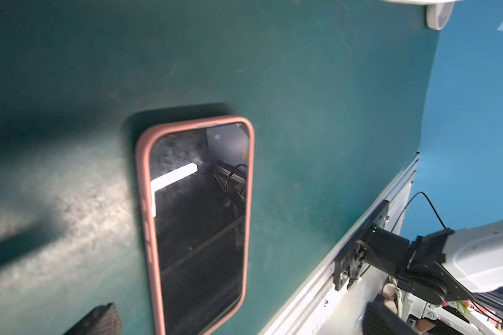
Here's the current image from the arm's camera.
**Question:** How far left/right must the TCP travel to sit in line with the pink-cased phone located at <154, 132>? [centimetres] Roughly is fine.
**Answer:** 4 cm left

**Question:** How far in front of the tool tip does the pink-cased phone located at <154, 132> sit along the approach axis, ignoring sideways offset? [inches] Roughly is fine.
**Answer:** ~2 in

